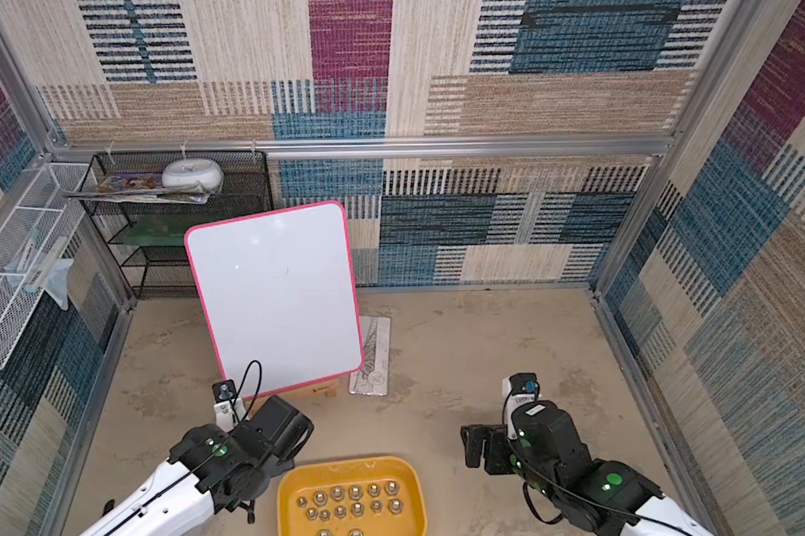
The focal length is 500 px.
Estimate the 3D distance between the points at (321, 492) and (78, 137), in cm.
80.5
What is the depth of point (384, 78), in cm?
87.5
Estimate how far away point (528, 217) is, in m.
1.123
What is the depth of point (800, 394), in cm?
72.7
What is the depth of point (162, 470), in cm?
50.4
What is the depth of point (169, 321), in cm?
116.4
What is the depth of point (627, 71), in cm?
87.5
